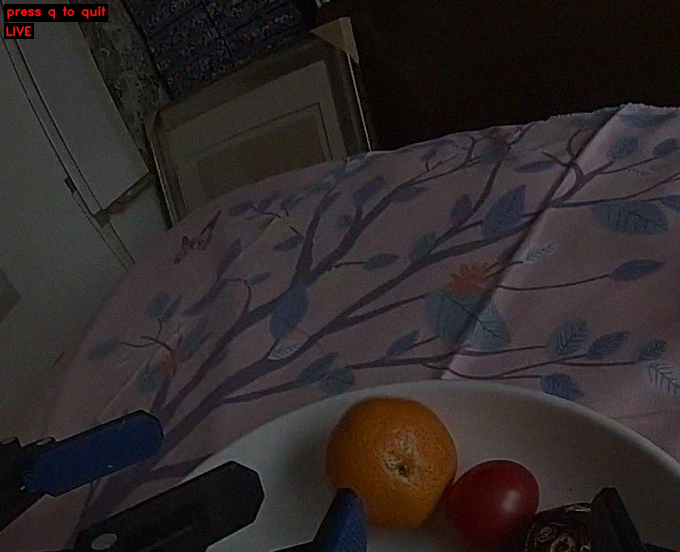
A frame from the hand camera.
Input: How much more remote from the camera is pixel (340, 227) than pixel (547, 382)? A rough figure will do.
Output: 0.21 m
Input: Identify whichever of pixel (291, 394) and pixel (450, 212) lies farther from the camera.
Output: pixel (450, 212)
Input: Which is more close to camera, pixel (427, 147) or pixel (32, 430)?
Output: pixel (32, 430)
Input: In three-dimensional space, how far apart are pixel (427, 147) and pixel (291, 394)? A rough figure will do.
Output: 0.29 m
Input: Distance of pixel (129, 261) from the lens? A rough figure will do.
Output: 1.46 m
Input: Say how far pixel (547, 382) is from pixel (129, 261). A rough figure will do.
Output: 1.40 m
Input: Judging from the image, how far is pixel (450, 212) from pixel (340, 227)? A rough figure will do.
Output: 0.09 m
